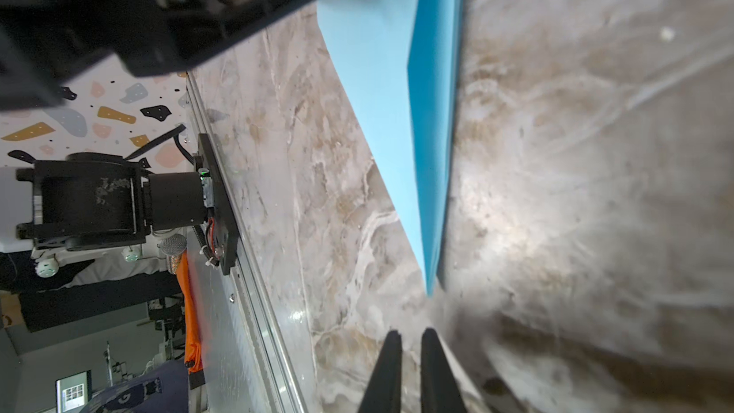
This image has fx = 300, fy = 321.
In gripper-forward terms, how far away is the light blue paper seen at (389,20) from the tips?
Approx. 0.061 m.
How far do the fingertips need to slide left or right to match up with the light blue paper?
Best guess: 0.007 m left.
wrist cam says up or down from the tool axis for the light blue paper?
I'd say up.
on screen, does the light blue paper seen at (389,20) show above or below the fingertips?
In the shot, the light blue paper seen at (389,20) is above the fingertips.
